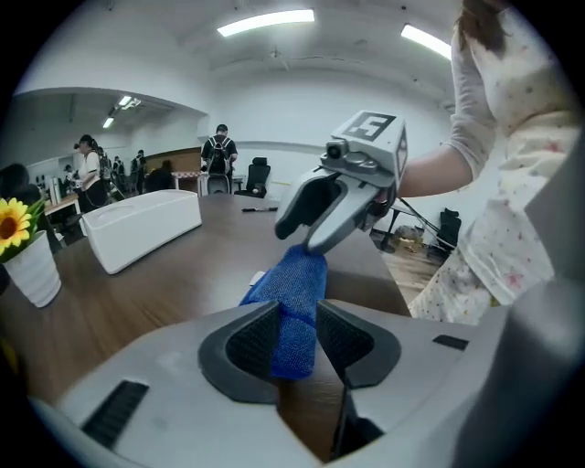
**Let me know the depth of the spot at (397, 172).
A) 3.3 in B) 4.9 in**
B

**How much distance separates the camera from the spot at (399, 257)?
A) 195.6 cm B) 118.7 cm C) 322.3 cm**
A

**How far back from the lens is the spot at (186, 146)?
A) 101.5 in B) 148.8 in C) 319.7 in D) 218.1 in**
A

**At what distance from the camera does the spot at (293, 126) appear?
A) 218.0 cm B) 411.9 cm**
A

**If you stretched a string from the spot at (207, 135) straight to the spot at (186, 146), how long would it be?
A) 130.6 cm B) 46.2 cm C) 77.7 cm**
C

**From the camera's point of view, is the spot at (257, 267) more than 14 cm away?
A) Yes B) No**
A

